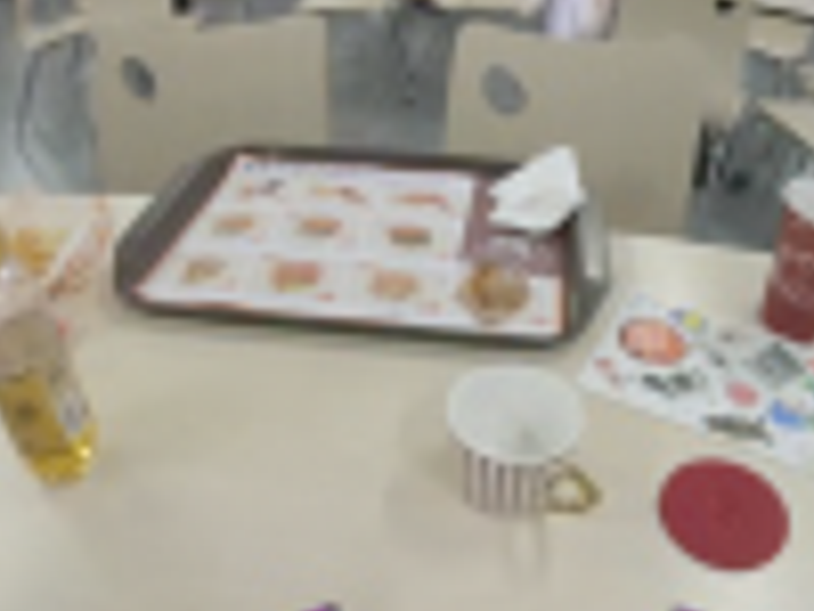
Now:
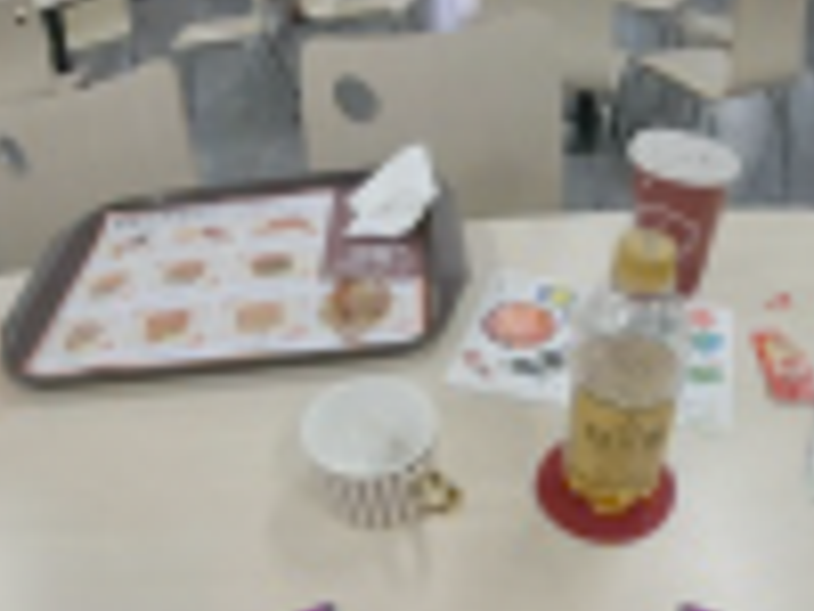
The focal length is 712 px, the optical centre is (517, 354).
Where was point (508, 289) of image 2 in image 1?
[644, 305]
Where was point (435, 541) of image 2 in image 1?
[556, 538]
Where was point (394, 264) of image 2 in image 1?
[533, 260]
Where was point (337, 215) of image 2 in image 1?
[478, 202]
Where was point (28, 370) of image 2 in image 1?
[138, 293]
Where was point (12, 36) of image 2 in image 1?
out of view
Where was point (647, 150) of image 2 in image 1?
[801, 196]
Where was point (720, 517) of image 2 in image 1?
out of view
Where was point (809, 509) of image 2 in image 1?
out of view
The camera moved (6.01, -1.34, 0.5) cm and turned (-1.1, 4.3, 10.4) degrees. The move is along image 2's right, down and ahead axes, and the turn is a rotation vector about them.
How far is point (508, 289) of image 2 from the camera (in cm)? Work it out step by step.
Match in image 1: (644, 305)
Lens distortion: small
Without the rotation = (644, 305) rotated by (1.1, -4.3, -10.4) degrees = (578, 275)
Parallax in x = 578 - 508 = 70 px
Pixels from centre = 578 - 517 = 61 px
Depth = (focal length * move right - pixels from centre * move ahead) / parallax = (712 * 6.01 - 61 * 0.5) / 70 = (4279.12 - 30.5) / 70 = 4248.62 / 70 = 60.7 cm
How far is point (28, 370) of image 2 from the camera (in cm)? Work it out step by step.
Match in image 1: (138, 293)
Lens distortion: too large to triangulate
Depth ~ 51.0 cm
